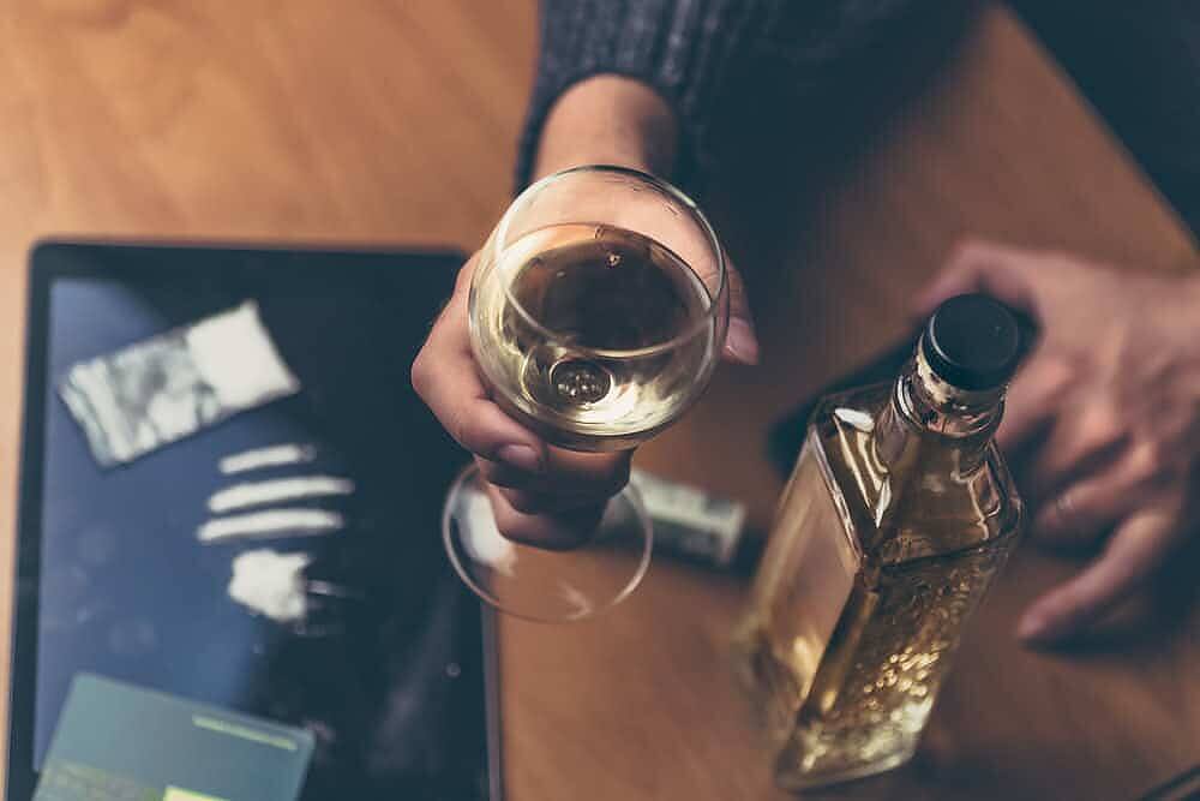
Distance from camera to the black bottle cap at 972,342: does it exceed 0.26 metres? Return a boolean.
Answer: True
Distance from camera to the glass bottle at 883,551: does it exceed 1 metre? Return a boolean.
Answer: False
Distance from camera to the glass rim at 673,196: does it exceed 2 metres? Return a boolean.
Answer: False
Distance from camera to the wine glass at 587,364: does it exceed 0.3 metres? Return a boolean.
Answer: True
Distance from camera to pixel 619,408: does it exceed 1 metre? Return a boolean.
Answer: False
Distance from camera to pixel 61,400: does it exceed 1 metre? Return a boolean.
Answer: False
